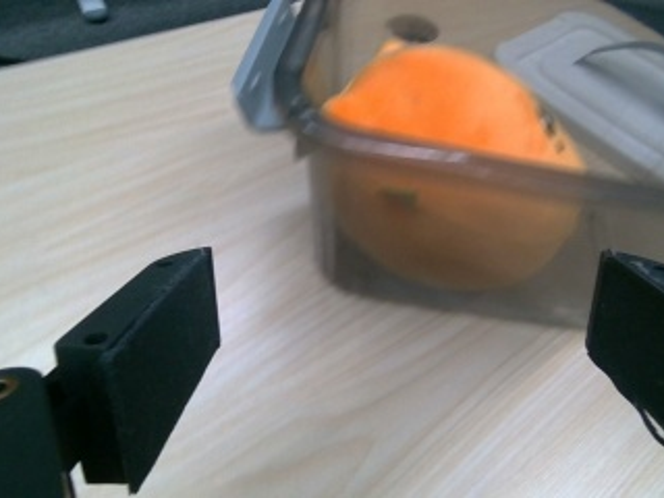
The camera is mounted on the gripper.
**Question:** Check whether the distance from the camera to the toy seen at (453, 115) exceeds 0.1 m. (yes/no)
**Answer:** Yes

**Question:** Tell me the distance from the viewpoint to the spot at pixel (469, 403). Measure in m. Leave out the unit.
**Answer:** 0.231

**Question:** How far does the box seen at (650, 208) lie from the point of view of this shot? Measure in m. Leave out the unit.
**Answer:** 0.147

